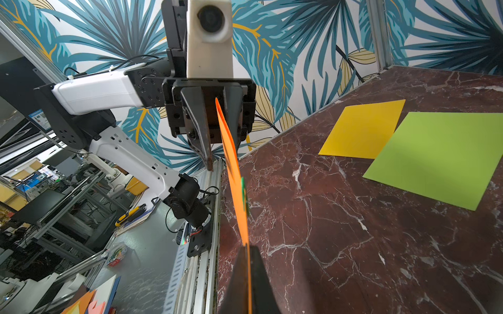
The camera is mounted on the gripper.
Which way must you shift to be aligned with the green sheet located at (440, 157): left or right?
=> Right.
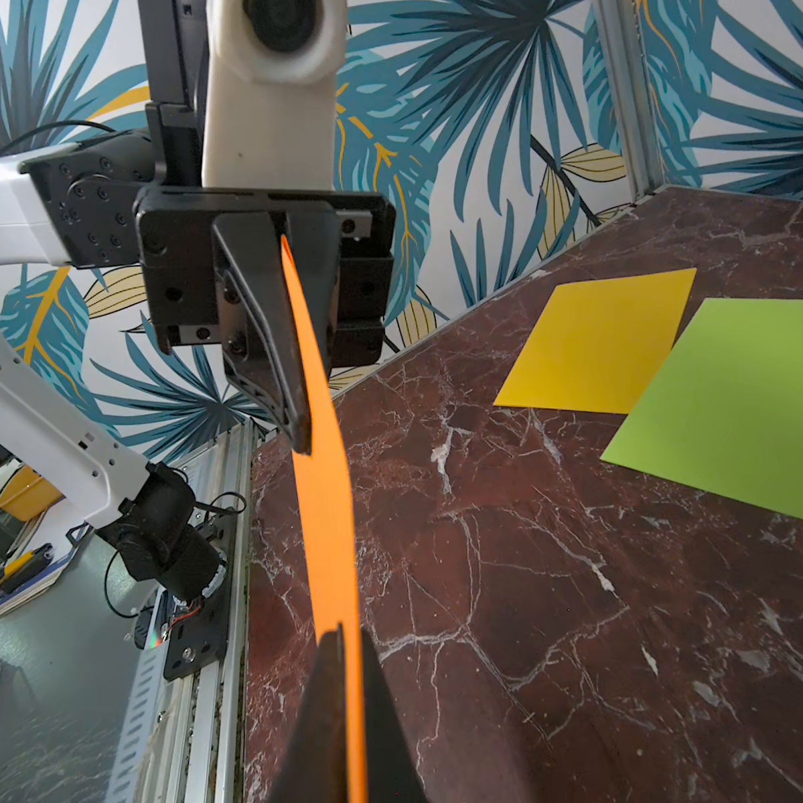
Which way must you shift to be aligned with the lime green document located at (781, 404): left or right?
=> Right.
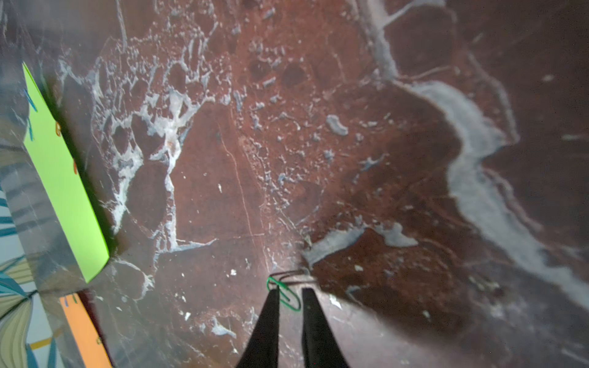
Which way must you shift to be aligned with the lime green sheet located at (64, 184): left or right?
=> Left.
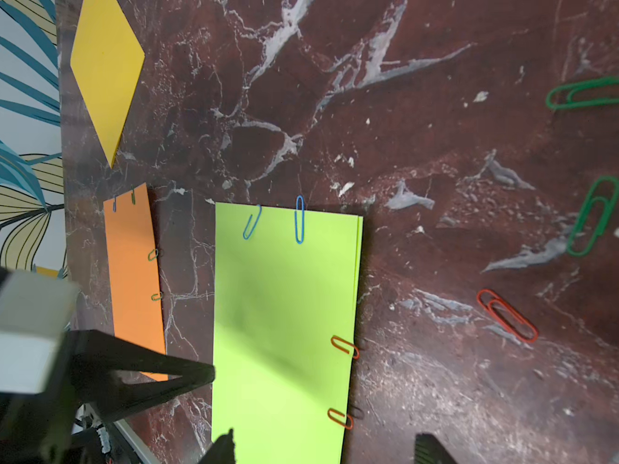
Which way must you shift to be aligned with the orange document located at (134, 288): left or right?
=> Left.
